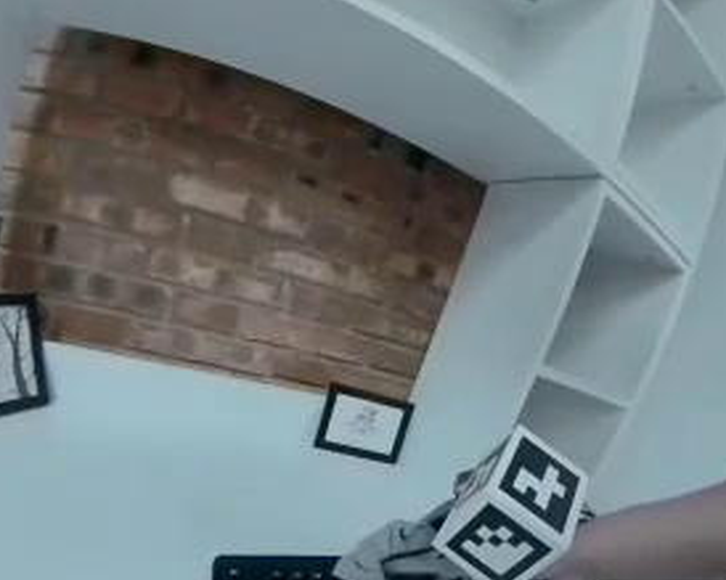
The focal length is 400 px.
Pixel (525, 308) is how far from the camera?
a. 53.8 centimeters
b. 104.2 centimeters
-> a. 53.8 centimeters
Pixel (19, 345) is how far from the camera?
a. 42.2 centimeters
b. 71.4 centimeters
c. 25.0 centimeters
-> a. 42.2 centimeters
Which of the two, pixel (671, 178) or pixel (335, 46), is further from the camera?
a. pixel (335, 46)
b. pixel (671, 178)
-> b. pixel (671, 178)
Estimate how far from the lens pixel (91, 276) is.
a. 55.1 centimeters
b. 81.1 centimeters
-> a. 55.1 centimeters
